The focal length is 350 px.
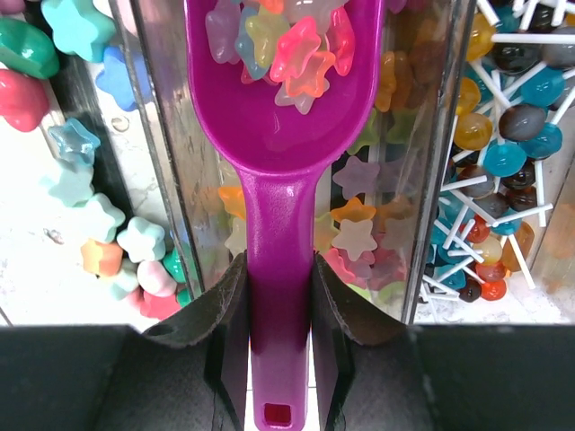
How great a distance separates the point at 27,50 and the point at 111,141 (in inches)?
1.78

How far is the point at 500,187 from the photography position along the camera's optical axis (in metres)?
0.168

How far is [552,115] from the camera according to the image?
145mm

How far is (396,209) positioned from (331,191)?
32mm

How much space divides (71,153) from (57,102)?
22mm

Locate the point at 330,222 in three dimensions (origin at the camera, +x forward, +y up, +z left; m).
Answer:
(0.176, -0.003, -0.022)

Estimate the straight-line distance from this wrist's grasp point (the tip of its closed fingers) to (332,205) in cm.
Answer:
4.6

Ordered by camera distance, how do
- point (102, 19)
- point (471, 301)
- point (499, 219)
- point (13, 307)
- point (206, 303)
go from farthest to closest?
point (13, 307)
point (471, 301)
point (499, 219)
point (102, 19)
point (206, 303)

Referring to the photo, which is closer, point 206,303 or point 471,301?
point 206,303

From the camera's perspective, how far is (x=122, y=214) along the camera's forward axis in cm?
17.2

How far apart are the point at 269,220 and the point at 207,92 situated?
43 mm

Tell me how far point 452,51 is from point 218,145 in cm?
6.9

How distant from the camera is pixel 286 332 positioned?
0.403 ft

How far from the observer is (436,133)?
0.102 m

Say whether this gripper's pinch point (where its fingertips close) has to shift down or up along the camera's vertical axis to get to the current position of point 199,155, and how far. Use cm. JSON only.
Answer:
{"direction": "up", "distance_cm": 4.3}

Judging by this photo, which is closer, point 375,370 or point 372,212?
point 375,370

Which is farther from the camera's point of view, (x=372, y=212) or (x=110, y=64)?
(x=372, y=212)

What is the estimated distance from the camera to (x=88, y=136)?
0.152 metres

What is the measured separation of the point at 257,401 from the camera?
0.428 ft

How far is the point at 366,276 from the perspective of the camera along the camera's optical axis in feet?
0.612

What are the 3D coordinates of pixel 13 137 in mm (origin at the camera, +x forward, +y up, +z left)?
(160, 36, 125)

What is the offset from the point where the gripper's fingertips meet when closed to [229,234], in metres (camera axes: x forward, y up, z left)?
(0.021, 0.012, 0.025)

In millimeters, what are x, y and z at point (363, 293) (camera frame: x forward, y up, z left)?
(191, -42, -42)

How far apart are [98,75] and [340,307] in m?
0.123

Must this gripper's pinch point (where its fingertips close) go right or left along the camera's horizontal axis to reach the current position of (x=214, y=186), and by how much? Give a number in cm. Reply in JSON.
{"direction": "left", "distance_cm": 2.9}

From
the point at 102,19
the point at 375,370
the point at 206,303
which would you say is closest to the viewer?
the point at 375,370

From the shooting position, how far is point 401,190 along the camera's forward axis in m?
0.160
